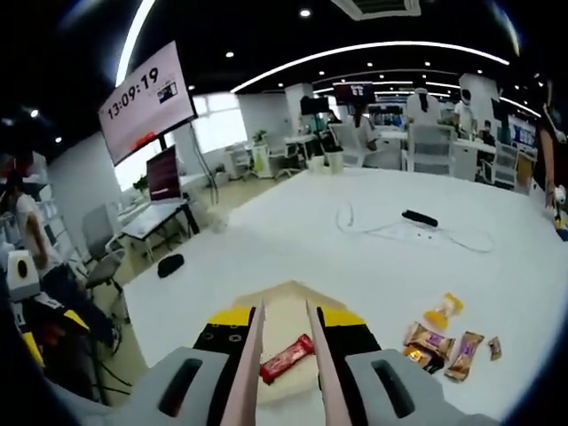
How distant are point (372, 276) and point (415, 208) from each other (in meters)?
0.340

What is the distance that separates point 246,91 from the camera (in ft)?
15.377

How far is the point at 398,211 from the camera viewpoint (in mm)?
513

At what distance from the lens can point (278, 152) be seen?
364.2 cm

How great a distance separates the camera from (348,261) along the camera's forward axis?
15.25 inches

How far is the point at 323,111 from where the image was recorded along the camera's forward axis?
3.313 meters

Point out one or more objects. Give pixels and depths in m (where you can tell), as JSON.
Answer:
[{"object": "white cable", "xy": [350, 229]}, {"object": "long red snack bar", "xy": [287, 358], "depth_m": 0.211}, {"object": "wall screen", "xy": [146, 100], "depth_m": 0.453}, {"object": "cream tray", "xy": [287, 298], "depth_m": 0.326}, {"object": "white table", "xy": [355, 248], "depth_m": 0.416}]

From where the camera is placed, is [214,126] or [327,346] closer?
[327,346]

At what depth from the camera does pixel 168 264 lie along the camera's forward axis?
18.42 inches

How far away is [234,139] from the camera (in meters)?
4.847

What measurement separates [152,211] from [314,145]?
141.73 inches

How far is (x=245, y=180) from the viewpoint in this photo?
173.16 inches

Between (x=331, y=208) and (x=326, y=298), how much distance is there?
389 mm

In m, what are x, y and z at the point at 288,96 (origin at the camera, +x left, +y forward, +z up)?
(-0.046, 5.185, 4.061)

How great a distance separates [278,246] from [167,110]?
0.620m

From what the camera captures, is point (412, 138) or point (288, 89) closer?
point (412, 138)

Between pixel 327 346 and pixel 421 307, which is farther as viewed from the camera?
pixel 421 307

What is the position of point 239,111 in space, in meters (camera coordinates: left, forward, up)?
(1.422, 4.733, 3.207)
